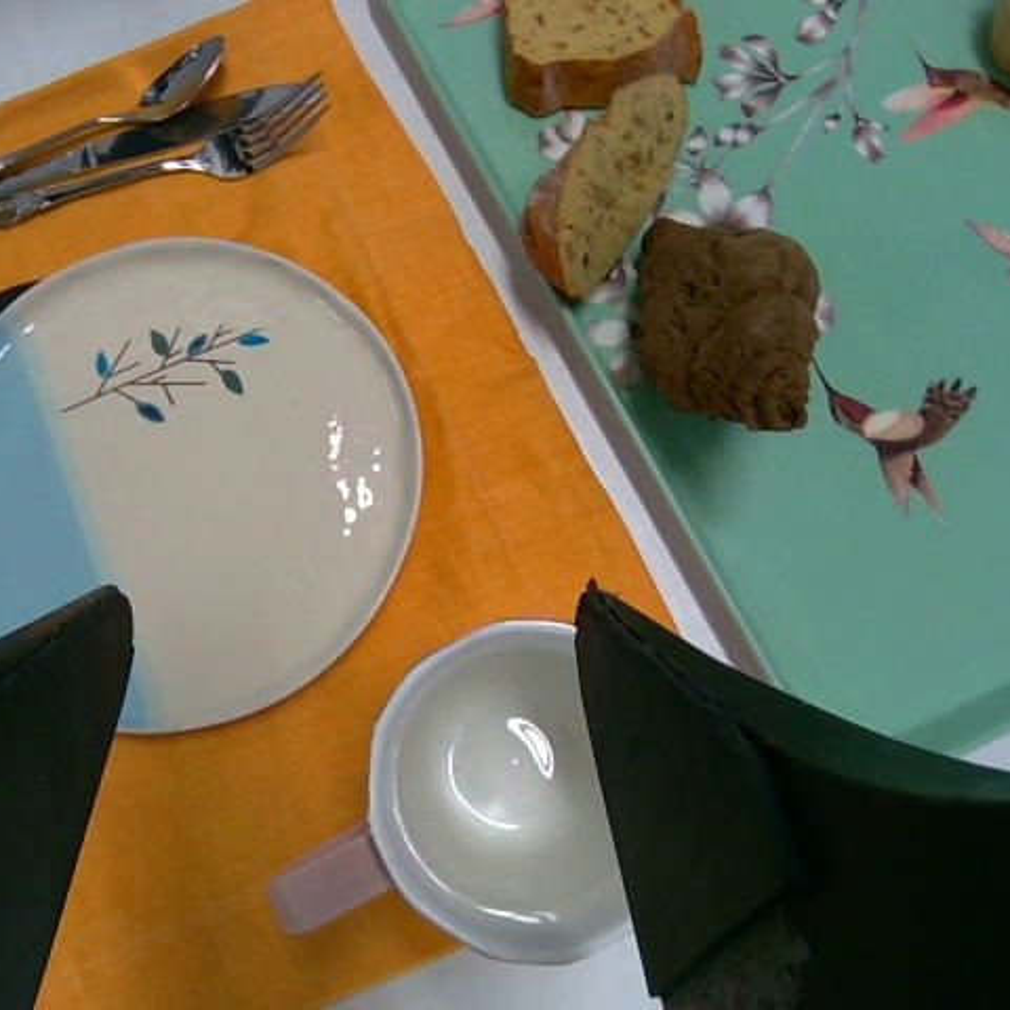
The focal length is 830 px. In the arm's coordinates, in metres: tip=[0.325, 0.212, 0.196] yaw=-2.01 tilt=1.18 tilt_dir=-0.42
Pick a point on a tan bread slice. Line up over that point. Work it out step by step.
Tan bread slice: pixel (590, 205)
Spot straight below the gripper: (389, 691)
Offset right in the image ~ 0.079 m
Offset up in the image ~ 0.181 m
Image right, in the arm's axes = (cos(yaw), sin(yaw)) = (cos(-2.01), sin(-2.01)) = (-0.425, -0.905)
Image up, in the arm's axes = (-sin(yaw), cos(yaw)) = (0.905, -0.425)
Move = offset right * image right + offset up * image up = 0.079 * (-0.425, -0.905) + 0.181 * (0.905, -0.425) = (0.130, -0.148) m
New position = tip + move = (0.325, 0.212) + (0.130, -0.148) = (0.455, 0.064) m
Distance to move = sqrt(0.130**2 + (-0.148)**2) = 0.197 m
Already lined up (within 0.02 m)? 0.197 >= 0.02, so no
